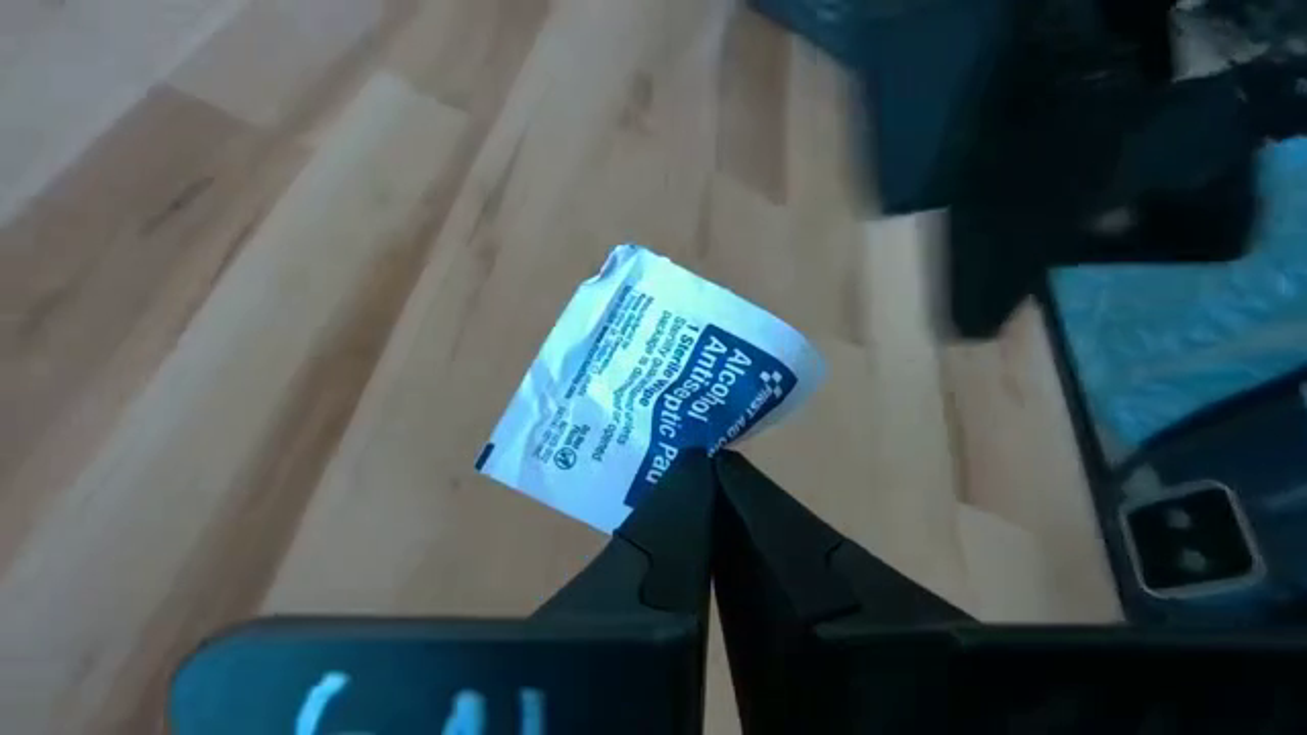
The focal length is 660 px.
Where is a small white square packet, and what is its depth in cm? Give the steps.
Pixel: (644, 388)
Endpoints: (587, 523), (723, 288)
Size in the image = sqrt((723 - 587)**2 + (523 - 288)**2) = 272 px
Physical size ~ 4.5 cm
Depth = focal length * physical size / size in the image = 660 * 4.5 / 272 = 10.9 cm
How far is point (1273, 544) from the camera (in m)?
0.254
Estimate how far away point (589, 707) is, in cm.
3.5
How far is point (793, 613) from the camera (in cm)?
6.3
